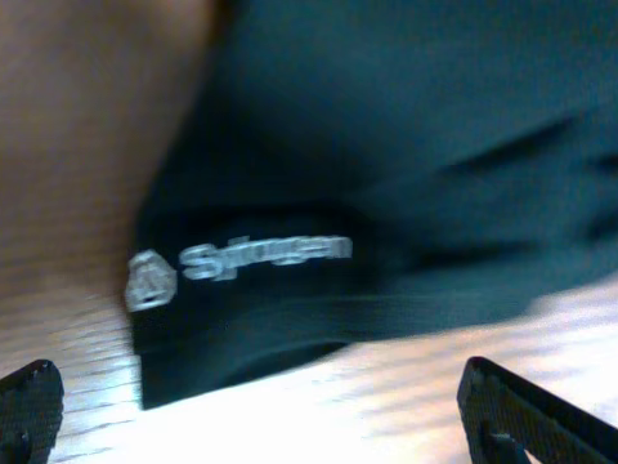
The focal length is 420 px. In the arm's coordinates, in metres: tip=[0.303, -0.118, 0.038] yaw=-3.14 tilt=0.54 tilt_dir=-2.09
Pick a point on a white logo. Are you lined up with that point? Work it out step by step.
White logo: pixel (151, 285)
Going straight down, the gripper lands at: (219, 345)
Gap right in the picture ≈ -0.020 m
Gap up in the picture ≈ 0.018 m
Picture right, in the arm's axes = (cos(yaw), sin(yaw)) = (cos(-3.14), sin(-3.14)) = (-1.000, -0.002)
Picture up, in the arm's axes = (-sin(yaw), cos(yaw)) = (0.002, -1.000)
Move = gap right × picture right + gap up × picture up = -0.020 × (-1.000, -0.002) + 0.018 × (0.002, -1.000) = (0.020, -0.018) m
New position = tip + move = (0.303, -0.118) + (0.020, -0.018) = (0.323, -0.136) m
Length of the move = √(0.020² + (-0.018)²) = 0.027 m
Lined up (within 0.02 m)? 0.027 ≥ 0.02, so no
